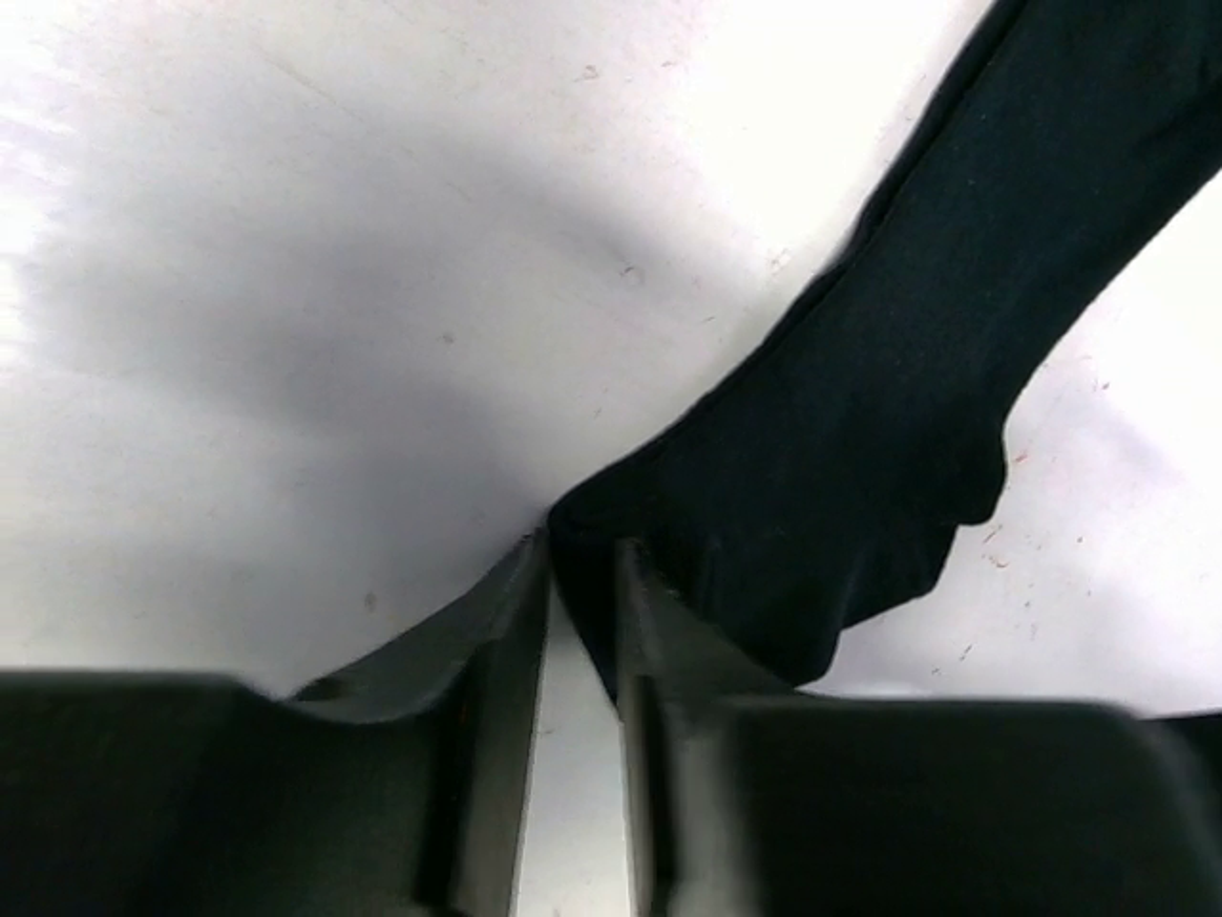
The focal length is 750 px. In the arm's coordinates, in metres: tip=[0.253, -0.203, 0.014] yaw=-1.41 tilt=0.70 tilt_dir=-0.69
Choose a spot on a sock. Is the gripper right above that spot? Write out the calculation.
Sock: pixel (898, 384)
Going straight down, the gripper lands at: (564, 539)
Error right in the picture ≈ 0.092 m
Error up in the picture ≈ 0.019 m
Picture right, in the arm's axes = (cos(yaw), sin(yaw)) = (cos(-1.41), sin(-1.41)) = (0.160, -0.987)
Picture up, in the arm's axes = (-sin(yaw), cos(yaw)) = (0.987, 0.160)
Move = error right × picture right + error up × picture up = 0.092 × (0.160, -0.987) + 0.019 × (0.987, 0.160) = (0.033, -0.088) m
Target = tip + move = (0.253, -0.203) + (0.033, -0.088) = (0.286, -0.291) m
Distance to move = √(0.033² + (-0.088)²) = 0.094 m
Lined up (within 0.02 m)? 0.094 ≥ 0.02, so no
